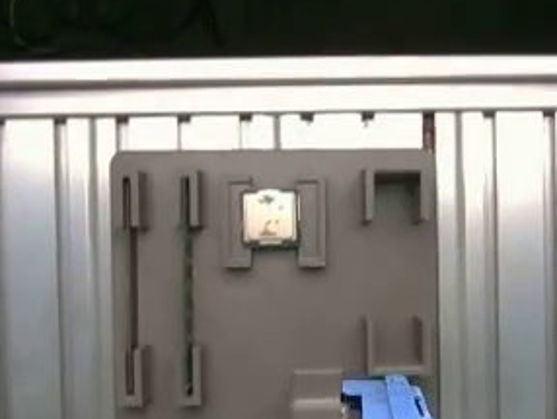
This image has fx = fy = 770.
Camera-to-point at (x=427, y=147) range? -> 19.7 in.
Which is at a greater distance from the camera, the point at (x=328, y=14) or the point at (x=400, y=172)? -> The point at (x=328, y=14).
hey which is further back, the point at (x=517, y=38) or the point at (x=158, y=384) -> The point at (x=517, y=38).
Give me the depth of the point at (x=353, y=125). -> 19.7 in.
